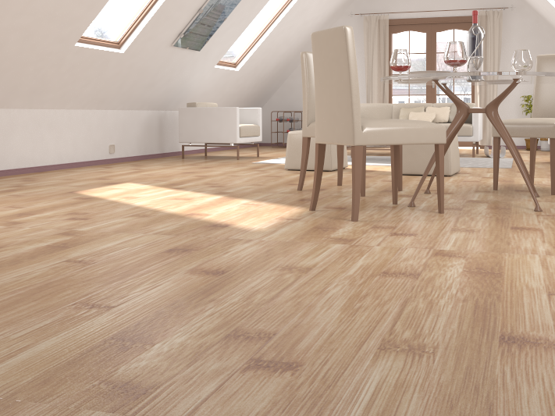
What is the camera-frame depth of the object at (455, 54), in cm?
394.3
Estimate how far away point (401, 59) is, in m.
4.322
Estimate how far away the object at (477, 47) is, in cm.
429.3
